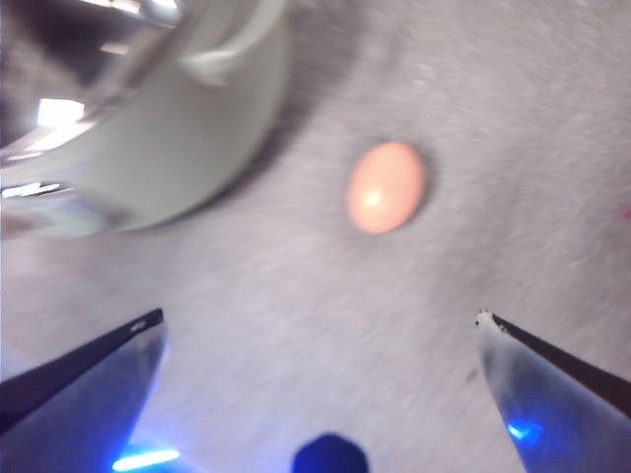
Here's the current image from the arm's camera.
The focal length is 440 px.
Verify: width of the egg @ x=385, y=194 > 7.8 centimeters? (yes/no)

No

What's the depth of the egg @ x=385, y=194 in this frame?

Approximately 10.8 inches

